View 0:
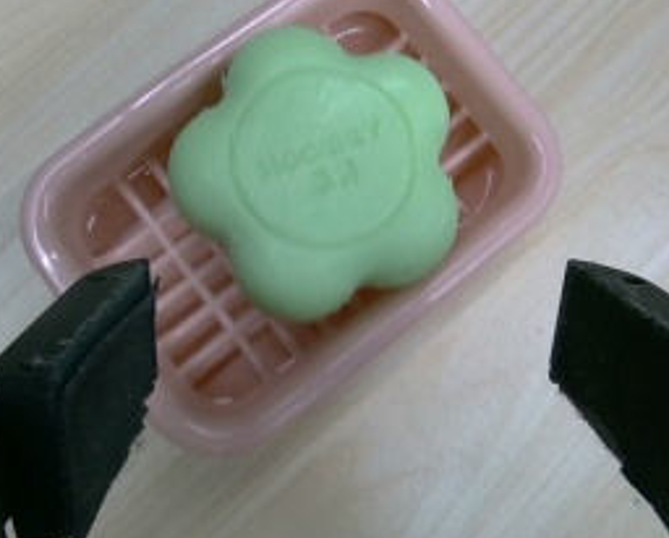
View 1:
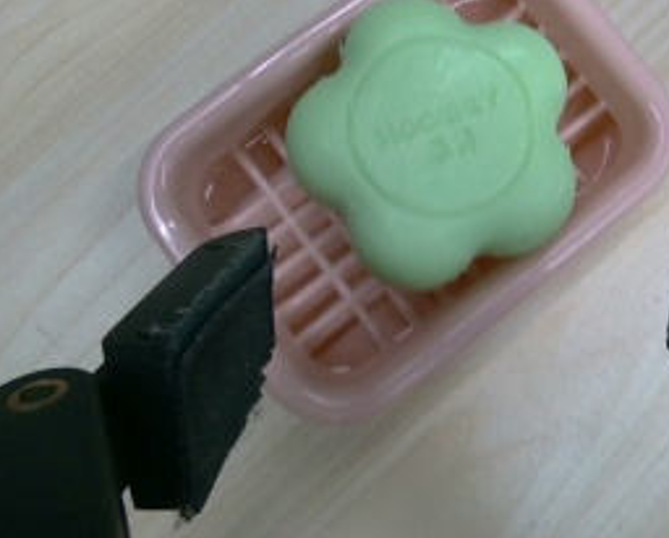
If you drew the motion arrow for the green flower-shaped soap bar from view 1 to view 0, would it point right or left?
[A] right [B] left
B
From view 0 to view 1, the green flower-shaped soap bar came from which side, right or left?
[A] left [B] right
A
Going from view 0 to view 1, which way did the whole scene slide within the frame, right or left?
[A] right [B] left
A
